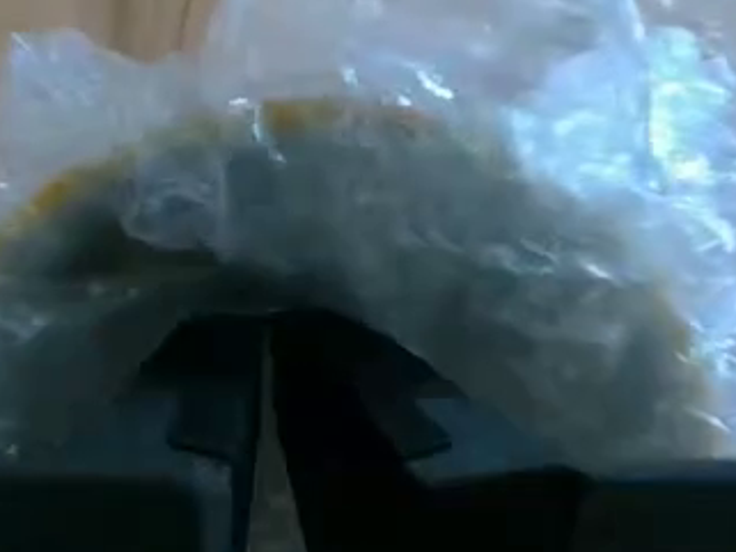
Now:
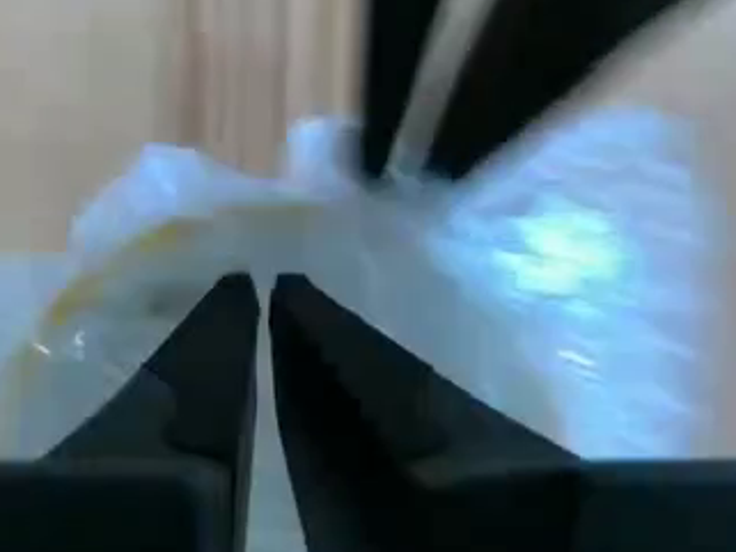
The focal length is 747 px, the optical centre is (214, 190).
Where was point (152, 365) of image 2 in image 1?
on the gripper
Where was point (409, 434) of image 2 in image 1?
on the gripper
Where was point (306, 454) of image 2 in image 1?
on the gripper
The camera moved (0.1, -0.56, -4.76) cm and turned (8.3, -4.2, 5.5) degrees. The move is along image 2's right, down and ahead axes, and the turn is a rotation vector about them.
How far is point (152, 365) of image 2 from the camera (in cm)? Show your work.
Match in image 1: it moves with the camera, so can't triangulate
Estimated depth ~ 7.7 cm
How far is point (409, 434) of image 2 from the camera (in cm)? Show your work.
Match in image 1: it moves with the camera, so can't triangulate
Estimated depth ~ 6.2 cm
